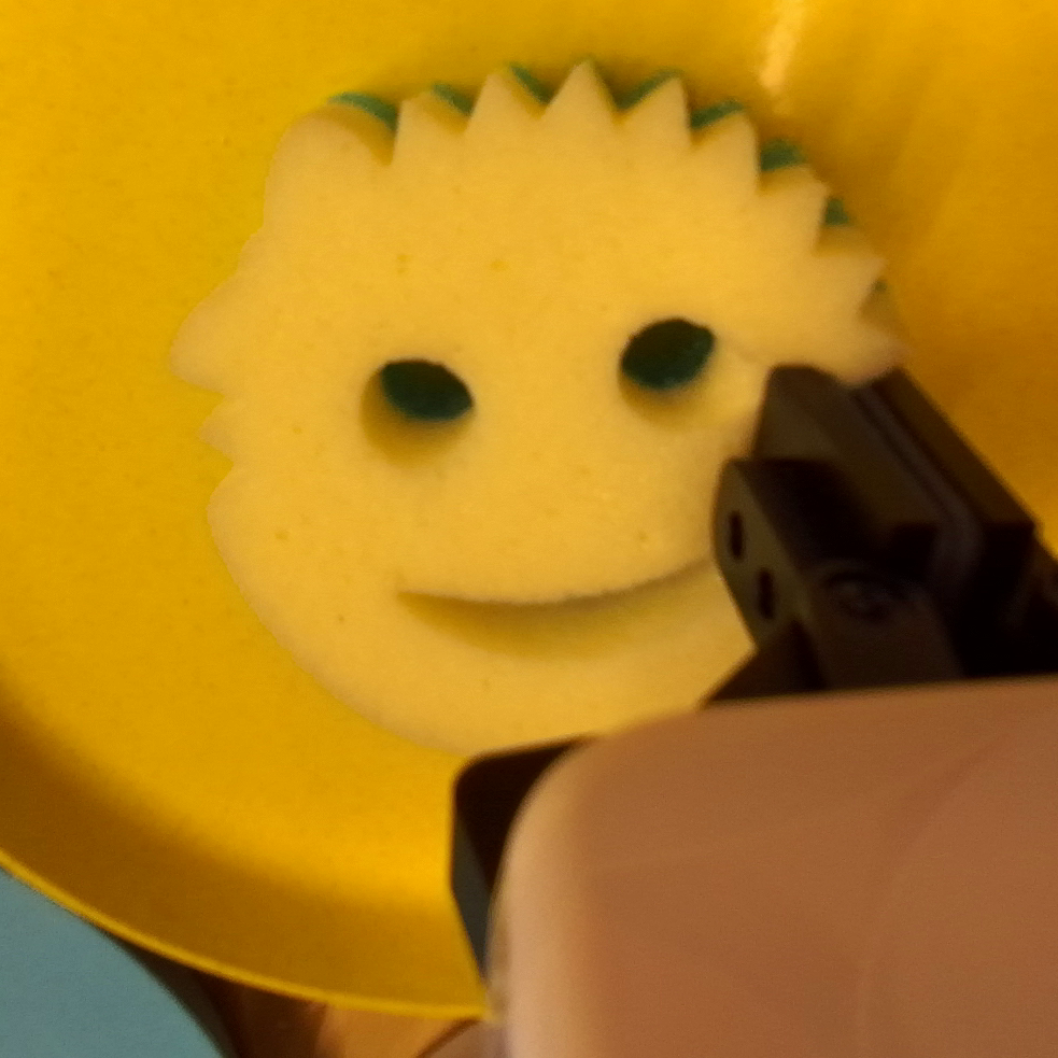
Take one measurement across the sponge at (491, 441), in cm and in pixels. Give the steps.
Physical span ≈ 9.9 cm
Edges: (350, 706), (683, 84)
Span in the image = √((683 − 350)² + (706 − 84)²) = 706 px
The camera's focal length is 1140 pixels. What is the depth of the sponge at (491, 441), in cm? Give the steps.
Distance from the camera = focal length × physical span / span in the image = 1140 × 9.9 / 706 = 16.0 cm
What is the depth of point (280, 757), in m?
0.237
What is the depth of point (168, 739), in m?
0.235
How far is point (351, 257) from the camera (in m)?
0.152
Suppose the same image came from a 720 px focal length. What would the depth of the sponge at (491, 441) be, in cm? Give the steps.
Distance from the camera = focal length × physical span / span in the image = 720 × 9.9 / 706 = 10.1 cm
